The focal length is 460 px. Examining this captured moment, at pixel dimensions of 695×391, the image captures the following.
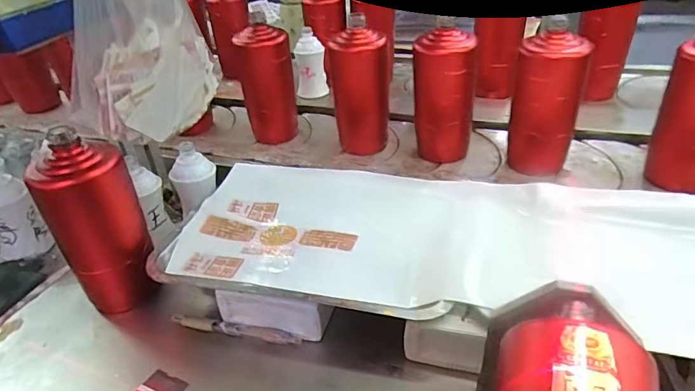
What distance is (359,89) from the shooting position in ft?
2.114

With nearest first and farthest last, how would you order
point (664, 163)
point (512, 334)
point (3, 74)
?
point (512, 334), point (664, 163), point (3, 74)

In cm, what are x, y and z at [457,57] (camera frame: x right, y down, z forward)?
(13.9, -17.5, 58.6)

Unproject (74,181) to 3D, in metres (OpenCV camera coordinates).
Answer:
(-0.245, -0.012, 0.416)

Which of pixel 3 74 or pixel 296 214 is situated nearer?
pixel 296 214

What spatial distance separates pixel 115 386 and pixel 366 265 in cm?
25.2

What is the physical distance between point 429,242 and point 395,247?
0.035 m

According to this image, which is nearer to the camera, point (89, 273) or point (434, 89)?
point (89, 273)

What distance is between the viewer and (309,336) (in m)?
0.437

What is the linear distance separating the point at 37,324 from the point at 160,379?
178 mm

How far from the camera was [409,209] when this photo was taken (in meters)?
0.521

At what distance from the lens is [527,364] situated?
0.867ft

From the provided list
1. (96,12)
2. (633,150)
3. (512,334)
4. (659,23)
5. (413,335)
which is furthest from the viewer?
(659,23)

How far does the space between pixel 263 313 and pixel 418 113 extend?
0.355 meters

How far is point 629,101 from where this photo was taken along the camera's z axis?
2.524 feet

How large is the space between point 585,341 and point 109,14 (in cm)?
49.1

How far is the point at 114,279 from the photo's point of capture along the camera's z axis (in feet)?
1.569

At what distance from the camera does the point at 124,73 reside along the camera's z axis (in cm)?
47.8

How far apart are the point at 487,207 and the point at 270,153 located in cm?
35.5

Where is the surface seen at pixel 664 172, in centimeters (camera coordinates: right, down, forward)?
(38.9, -2.8, 56.8)

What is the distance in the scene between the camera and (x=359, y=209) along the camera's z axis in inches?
21.04

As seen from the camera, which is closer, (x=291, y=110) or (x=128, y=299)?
(x=128, y=299)

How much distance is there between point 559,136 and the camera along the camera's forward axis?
1.923 ft
